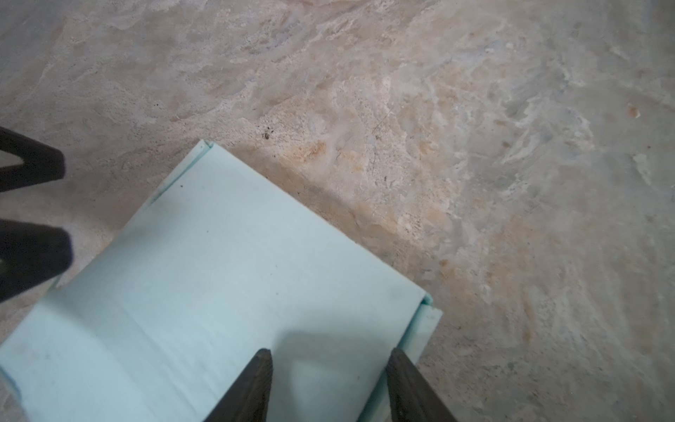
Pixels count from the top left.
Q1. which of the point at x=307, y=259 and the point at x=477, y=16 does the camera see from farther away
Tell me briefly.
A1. The point at x=477, y=16, I'd say.

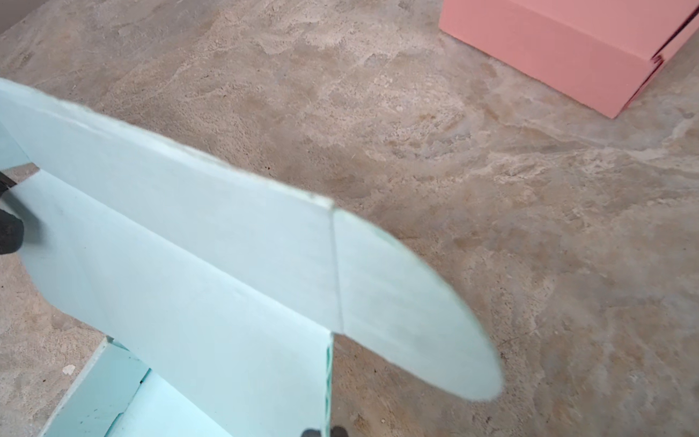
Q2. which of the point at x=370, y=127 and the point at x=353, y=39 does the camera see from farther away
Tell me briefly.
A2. The point at x=353, y=39, I'd say.

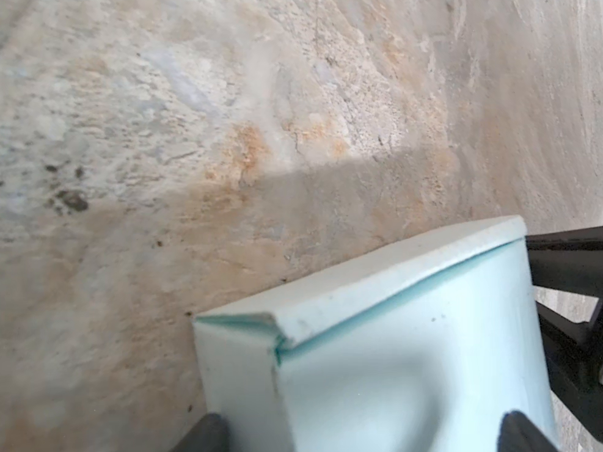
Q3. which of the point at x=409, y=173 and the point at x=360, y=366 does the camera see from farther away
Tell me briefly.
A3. The point at x=409, y=173, I'd say.

